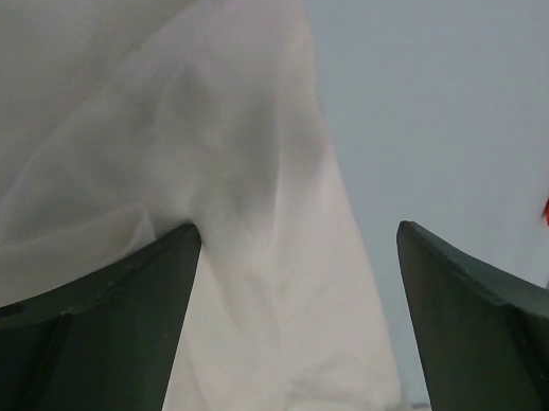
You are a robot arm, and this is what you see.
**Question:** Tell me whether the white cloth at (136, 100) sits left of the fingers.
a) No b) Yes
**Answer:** b

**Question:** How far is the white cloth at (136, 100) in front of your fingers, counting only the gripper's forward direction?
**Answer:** 0.7 cm

